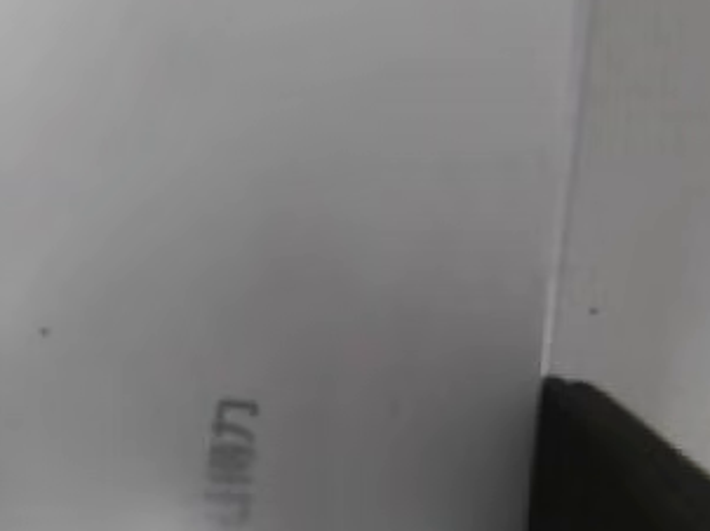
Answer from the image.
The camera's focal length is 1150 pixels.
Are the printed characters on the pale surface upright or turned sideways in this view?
Turned sideways
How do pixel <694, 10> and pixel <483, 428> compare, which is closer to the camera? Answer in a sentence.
Depth-wise, of pixel <694, 10> and pixel <483, 428>, the nearer is pixel <483, 428>.
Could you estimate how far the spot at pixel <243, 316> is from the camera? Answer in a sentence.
Along the camera's viewing axis, the spot at pixel <243, 316> is 4.2 inches out.
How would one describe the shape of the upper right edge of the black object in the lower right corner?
Sloping diagonally downwards to the right
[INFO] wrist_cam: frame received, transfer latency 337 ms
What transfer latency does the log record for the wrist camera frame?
337 ms
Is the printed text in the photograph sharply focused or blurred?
Blurred
